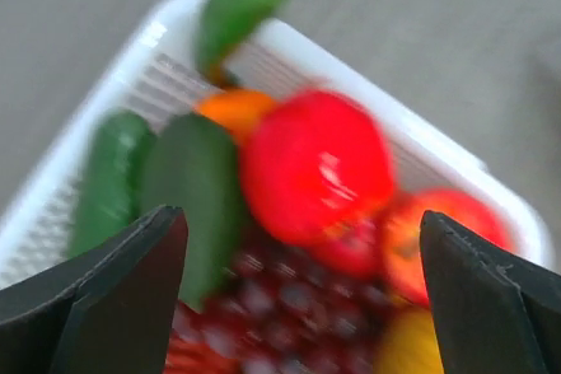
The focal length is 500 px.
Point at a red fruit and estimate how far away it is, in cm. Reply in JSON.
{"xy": [314, 164], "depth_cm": 23.6}
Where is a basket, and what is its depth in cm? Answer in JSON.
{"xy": [152, 66], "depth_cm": 30.1}
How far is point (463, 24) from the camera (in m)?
0.38
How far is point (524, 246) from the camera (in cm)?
26.8
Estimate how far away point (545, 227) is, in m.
0.37
